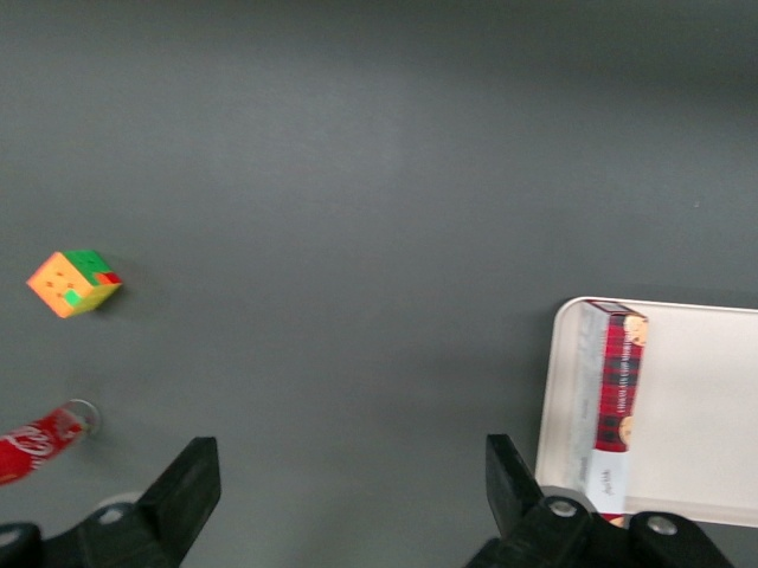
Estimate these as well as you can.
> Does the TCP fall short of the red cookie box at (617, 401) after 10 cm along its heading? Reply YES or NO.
YES
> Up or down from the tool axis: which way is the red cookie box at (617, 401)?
down
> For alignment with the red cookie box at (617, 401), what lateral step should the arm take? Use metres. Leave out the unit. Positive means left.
-0.254
